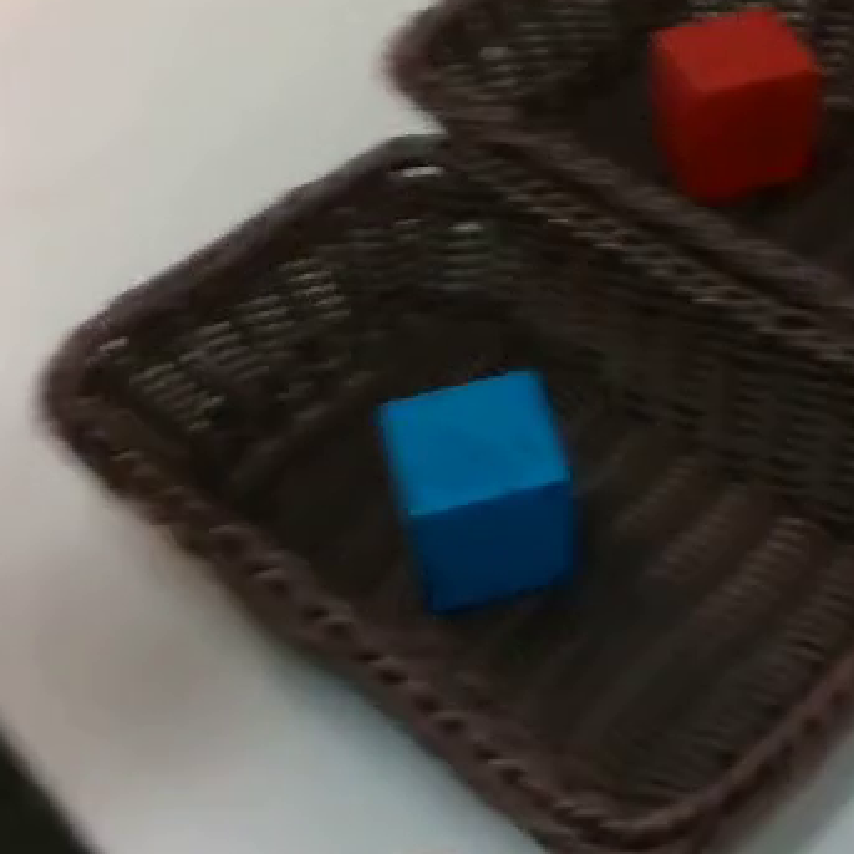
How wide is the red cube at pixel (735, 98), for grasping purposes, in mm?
Just about 68mm.

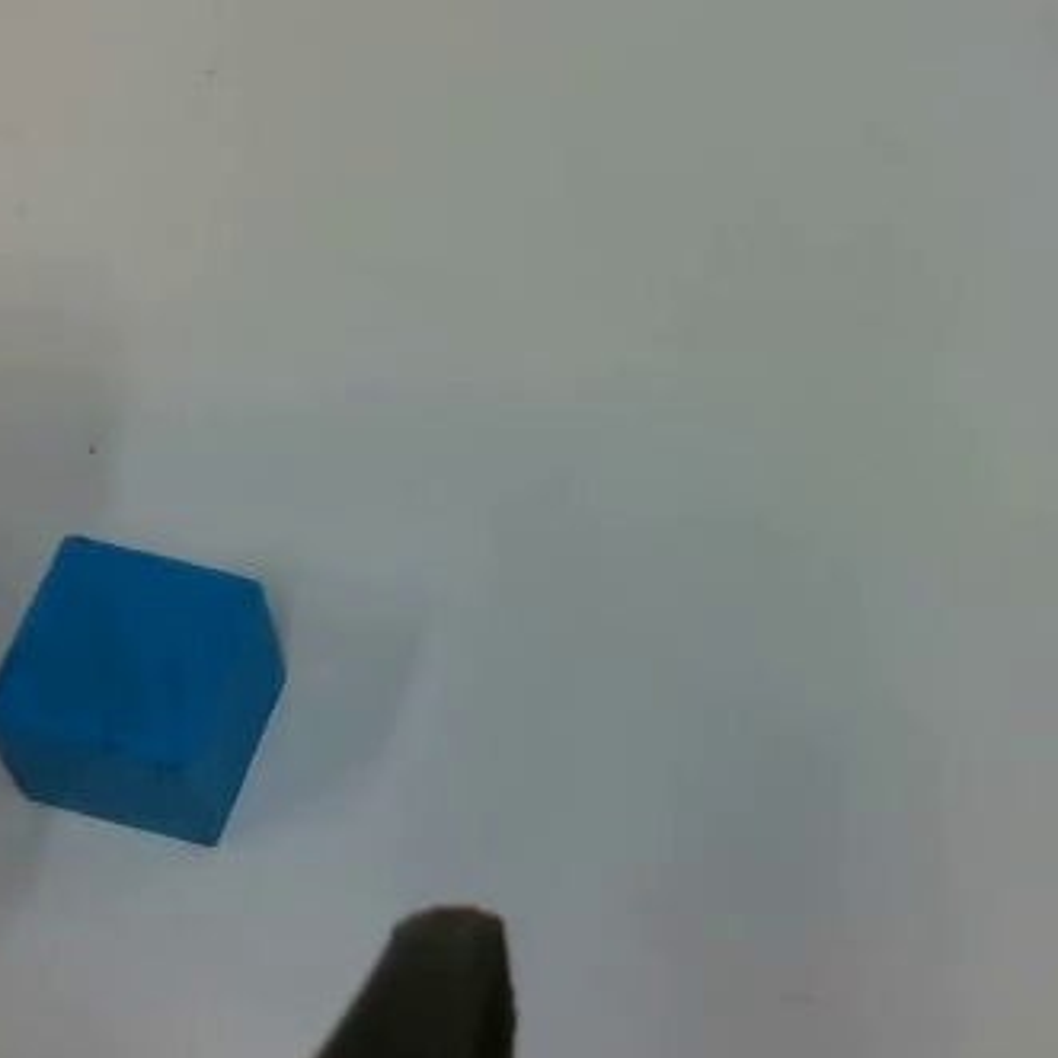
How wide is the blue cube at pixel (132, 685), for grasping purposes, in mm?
Just about 64mm.

